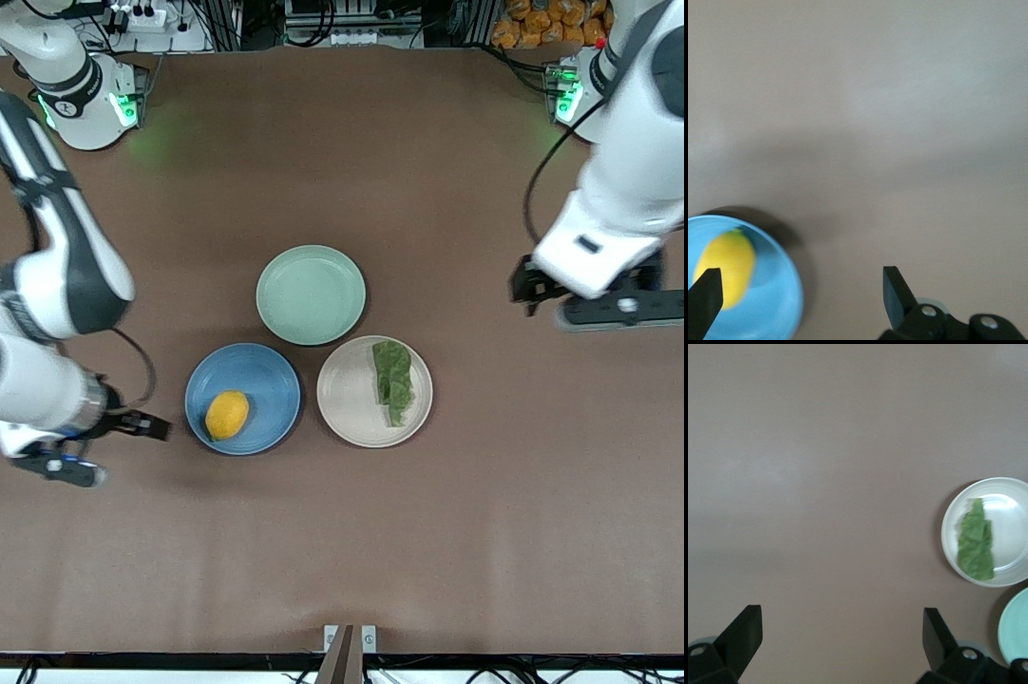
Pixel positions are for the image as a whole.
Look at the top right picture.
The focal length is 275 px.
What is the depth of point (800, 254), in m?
0.35
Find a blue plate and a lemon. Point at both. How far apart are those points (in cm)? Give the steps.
Blue plate: pixel (773, 301), depth ≈ 34.5 cm
Lemon: pixel (726, 265), depth ≈ 28.9 cm
Offset across the image ≈ 7.6 cm
Depth offset = 34.5 − 28.9 = 5.6 cm
Total distance = √(offset across the image² + depth offset²) = √(7.6² + 5.6²) = 9.4 cm
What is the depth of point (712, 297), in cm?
13.5
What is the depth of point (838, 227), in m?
0.34
